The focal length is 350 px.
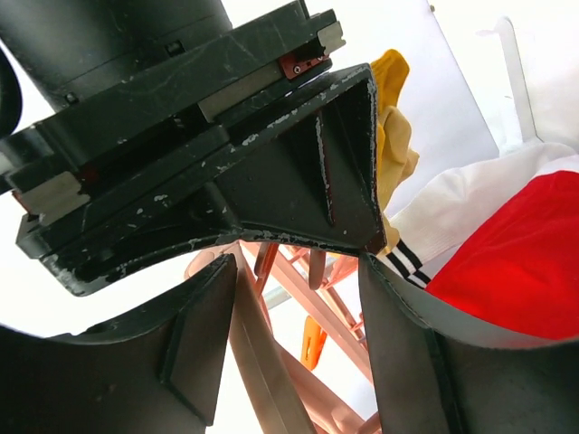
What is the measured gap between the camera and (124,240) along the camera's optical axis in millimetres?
82

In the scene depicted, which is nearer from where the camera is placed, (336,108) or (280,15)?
(280,15)

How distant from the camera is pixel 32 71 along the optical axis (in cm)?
8.5

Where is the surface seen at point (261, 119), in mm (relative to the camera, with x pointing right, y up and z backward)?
(-9, 25, -91)

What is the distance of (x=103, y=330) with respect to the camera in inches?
2.79

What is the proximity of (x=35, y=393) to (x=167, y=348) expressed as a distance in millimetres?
33

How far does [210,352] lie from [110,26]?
0.09 m

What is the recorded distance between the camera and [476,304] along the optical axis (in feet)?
0.94

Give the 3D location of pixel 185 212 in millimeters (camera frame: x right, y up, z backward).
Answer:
(-27, 1, -90)

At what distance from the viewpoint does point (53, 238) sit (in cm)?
6.9

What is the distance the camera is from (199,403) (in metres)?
0.10

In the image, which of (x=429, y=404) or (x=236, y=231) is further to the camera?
(x=236, y=231)

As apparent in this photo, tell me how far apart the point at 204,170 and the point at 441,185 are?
1.269ft

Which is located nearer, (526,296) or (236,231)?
(236,231)

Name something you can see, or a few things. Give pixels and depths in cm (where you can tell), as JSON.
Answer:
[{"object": "white cuff", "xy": [443, 210], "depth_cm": 40.4}, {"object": "pink hanger bar", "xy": [271, 362]}]

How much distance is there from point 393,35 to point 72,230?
0.56 meters

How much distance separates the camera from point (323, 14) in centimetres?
9.3

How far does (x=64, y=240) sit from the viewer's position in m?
0.07
